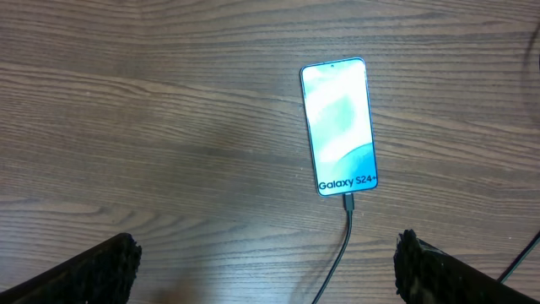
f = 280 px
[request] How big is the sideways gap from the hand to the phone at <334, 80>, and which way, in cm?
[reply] Right 7.4 cm
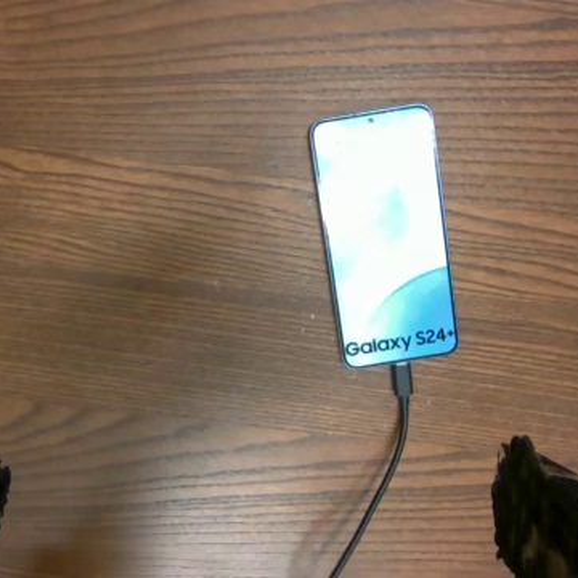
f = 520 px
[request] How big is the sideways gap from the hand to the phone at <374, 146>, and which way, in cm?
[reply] Right 7.2 cm
